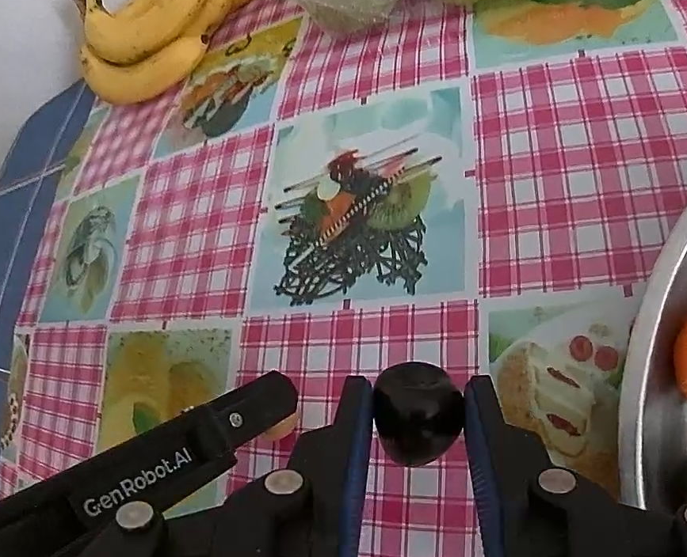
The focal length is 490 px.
1. Judge whether the spot at x=112, y=48 lies more than 80 cm away from the camera.
No
2. Estimate depth: the spot at x=5, y=245. [centimeters] Digits only.
47.8
3. what is distance between the spot at x=159, y=293 and the spot at x=5, y=245
[centimeters] Digits only.
34.5
4. Tell me how far into the scene the spot at x=423, y=470 sits, measured from the camera. [centimeters] Digits only.
18.4
5. Between the spot at x=112, y=48 and the spot at x=130, y=81, what's the distance, in centimeters? Digits only.
3.7
